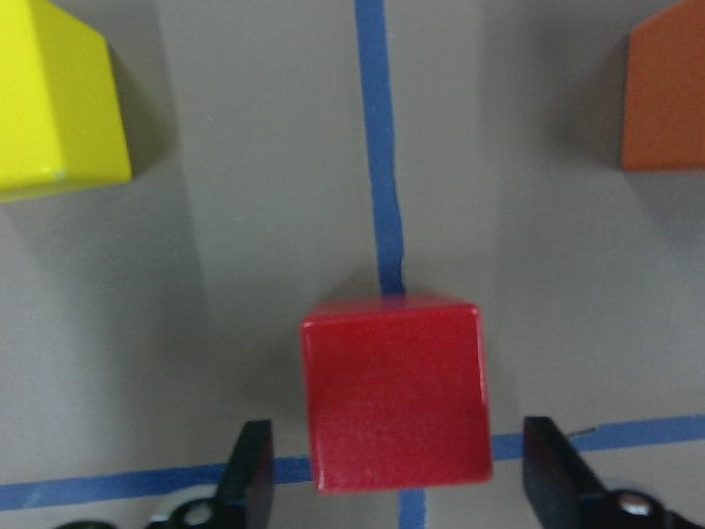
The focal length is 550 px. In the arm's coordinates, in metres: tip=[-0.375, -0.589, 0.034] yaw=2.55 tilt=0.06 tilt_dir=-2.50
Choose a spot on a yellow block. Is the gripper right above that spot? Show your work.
Yellow block: at (44, 128)
Where the gripper would land: (395, 443)
Error right in the image ~ -0.090 m
Error up in the image ~ 0.090 m
Image right, in the arm's axes = (cos(yaw), sin(yaw)) = (cos(2.55), sin(2.55)) = (-0.830, 0.558)
Image up, in the arm's axes = (-sin(yaw), cos(yaw)) = (-0.558, -0.830)
Move = error right * image right + error up * image up = -0.090 * (-0.830, 0.558) + 0.090 * (-0.558, -0.830) = (0.024, -0.125) m
Goal = tip + move = (-0.375, -0.589) + (0.024, -0.125) = (-0.351, -0.714) m
Distance to move = sqrt(0.024**2 + (-0.125)**2) = 0.127 m
Lined up (within 0.02 m)? 0.127 >= 0.02, so no
